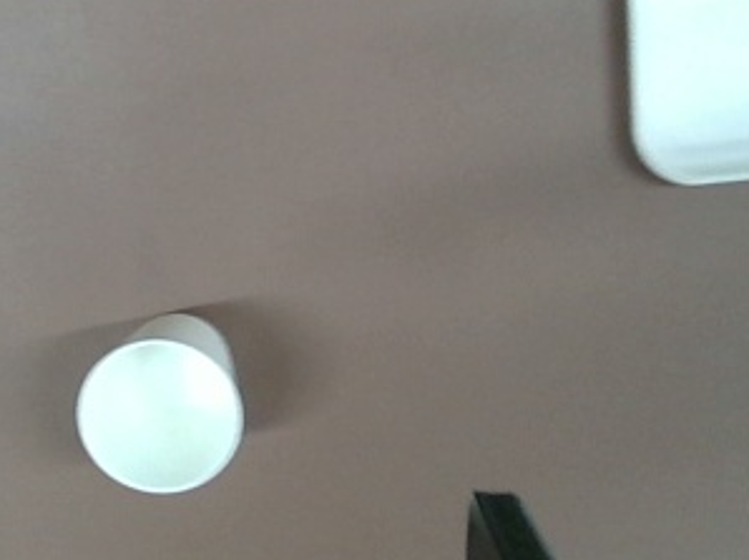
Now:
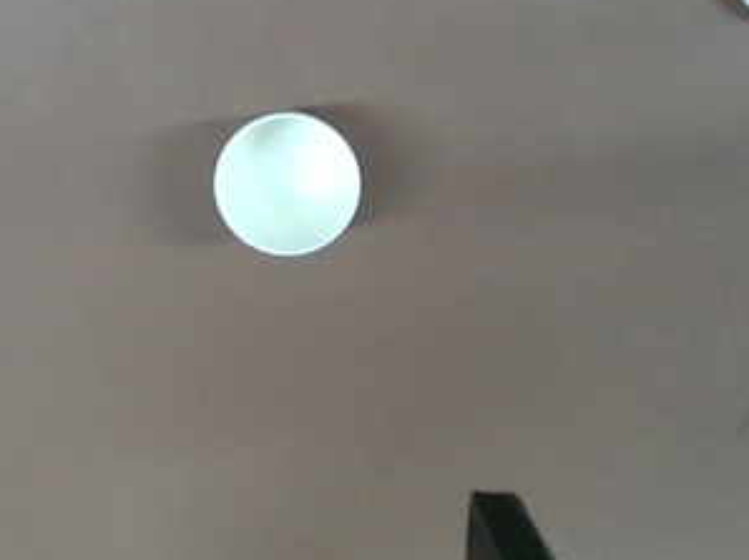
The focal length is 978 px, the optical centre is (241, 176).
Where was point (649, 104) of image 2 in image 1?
[562, 279]
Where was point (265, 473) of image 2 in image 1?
out of view
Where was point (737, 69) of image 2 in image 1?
[653, 235]
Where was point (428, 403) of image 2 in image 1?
out of view
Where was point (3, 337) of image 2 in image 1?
out of view
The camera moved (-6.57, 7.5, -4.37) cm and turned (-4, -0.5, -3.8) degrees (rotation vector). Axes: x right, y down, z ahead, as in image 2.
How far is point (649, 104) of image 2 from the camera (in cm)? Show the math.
Match in image 1: (562, 279)
Lens distortion: small
Without the rotation = (562, 279) rotated by (4, 0.5, 3.8) degrees = (564, 232)
Disparity in y = 232 − 104 = 128 px
Pixels from centre = 232 − 176 = 56 px
Depth = (focal length × move down − pixels from centre × move ahead) ÷ disparity = (978 × 7.5 − 56 × (-4.37)) ÷ 128 = (7335 − (-244.72)) ÷ 128 = 7579.72 ÷ 128 = 59.2 cm
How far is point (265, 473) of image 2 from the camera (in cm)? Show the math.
Match in image 1: out of view, so can't triangulate
Estimated depth ≈ 64.2 cm
